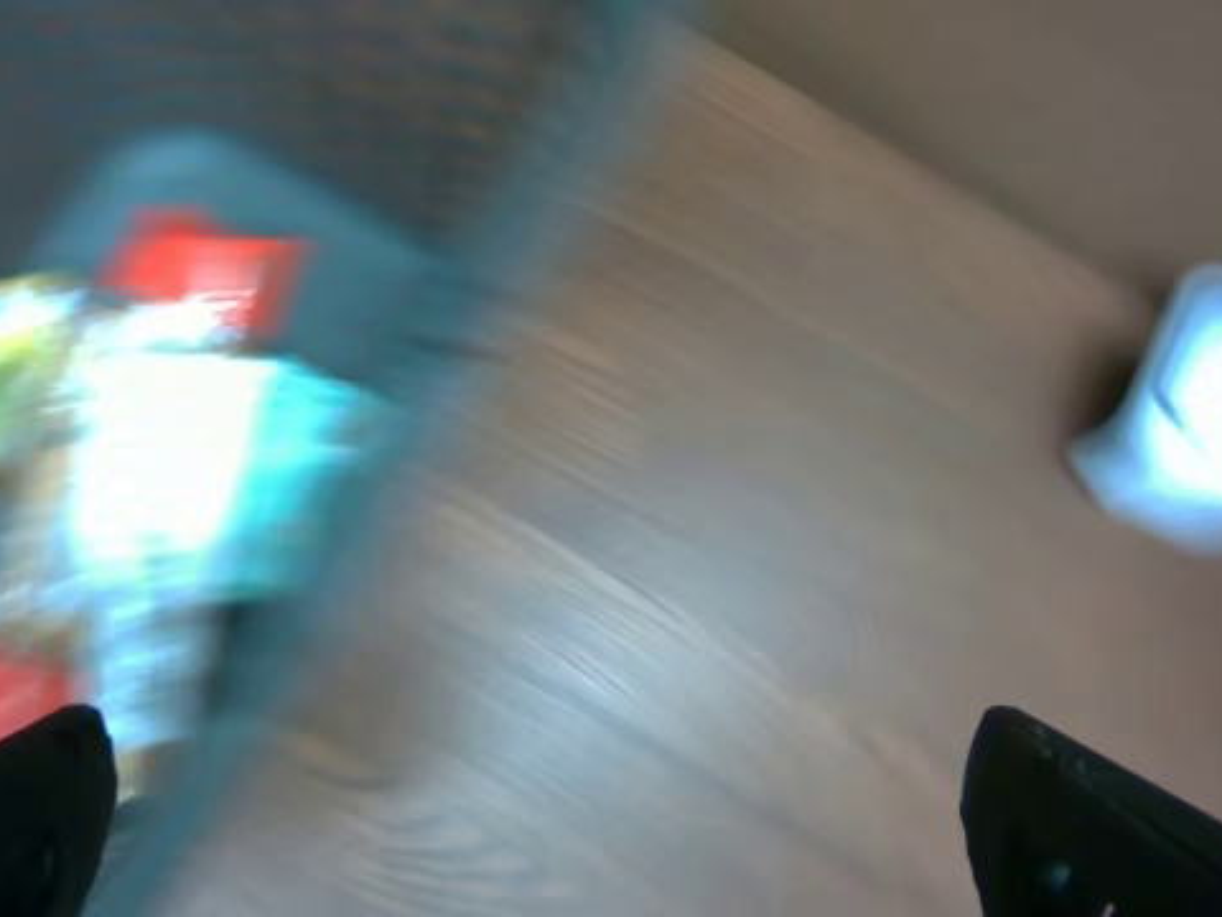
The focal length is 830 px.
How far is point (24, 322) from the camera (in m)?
0.42
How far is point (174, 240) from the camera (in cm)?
46.7
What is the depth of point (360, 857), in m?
0.44
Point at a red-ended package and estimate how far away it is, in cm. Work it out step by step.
Location: (184, 263)
Endpoints: (125, 244), (284, 297)
Apparent size = sqrt((284 - 125)^2 + (297 - 244)^2) = 168 px
Actual size ≈ 9.2 cm
Depth = focal length * actual size / apparent size = 830 * 9.2 / 168 = 45.5 cm
